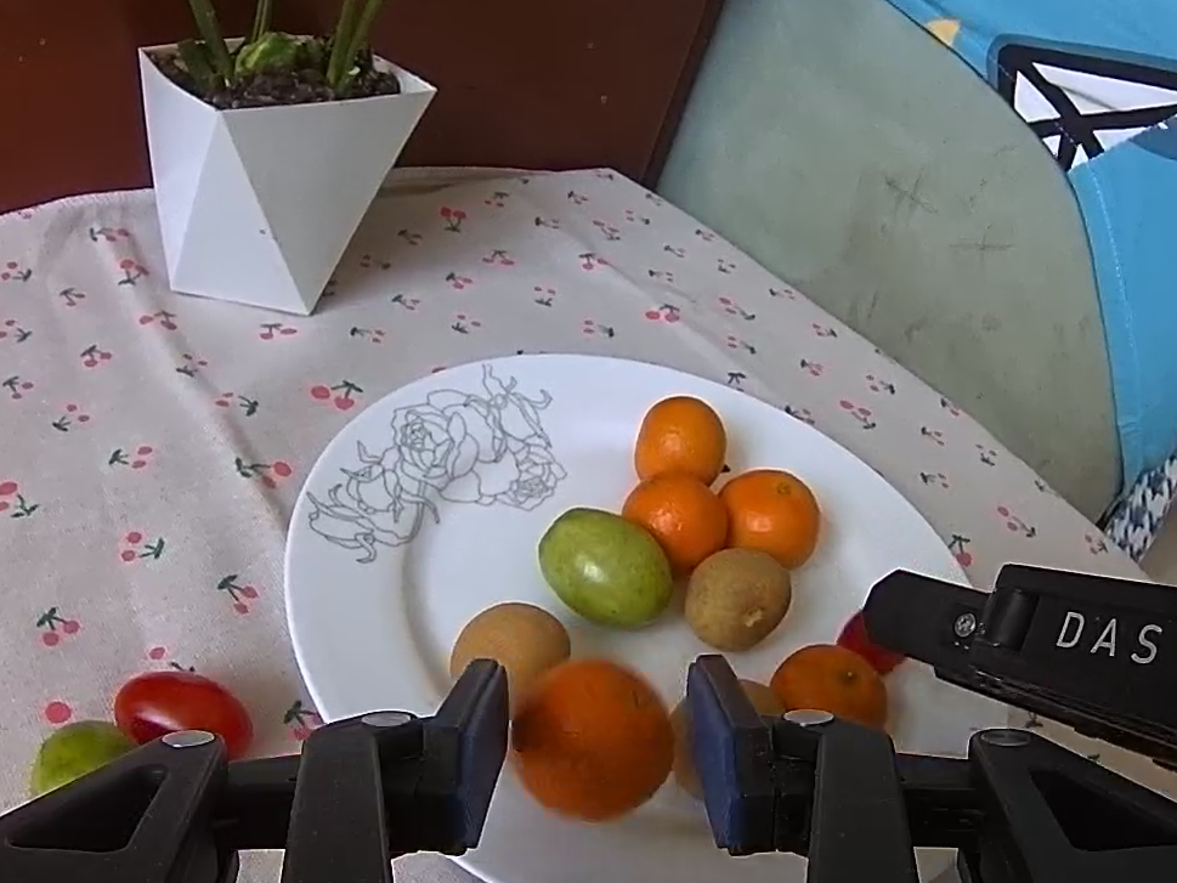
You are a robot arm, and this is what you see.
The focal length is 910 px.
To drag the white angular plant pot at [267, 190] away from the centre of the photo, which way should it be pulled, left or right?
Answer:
left
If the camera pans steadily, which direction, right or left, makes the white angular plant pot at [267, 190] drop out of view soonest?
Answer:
right
